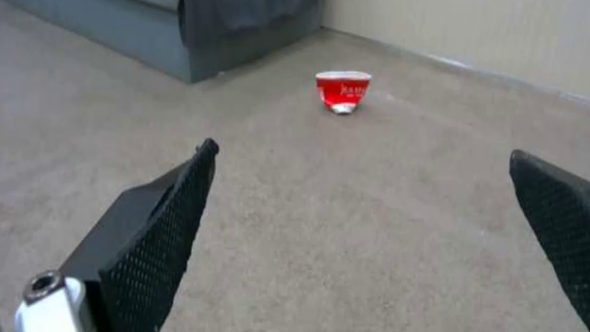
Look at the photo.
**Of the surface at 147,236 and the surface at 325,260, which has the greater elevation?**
the surface at 147,236

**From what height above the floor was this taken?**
about 40 cm

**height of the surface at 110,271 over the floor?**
about 35 cm

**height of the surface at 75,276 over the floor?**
about 35 cm

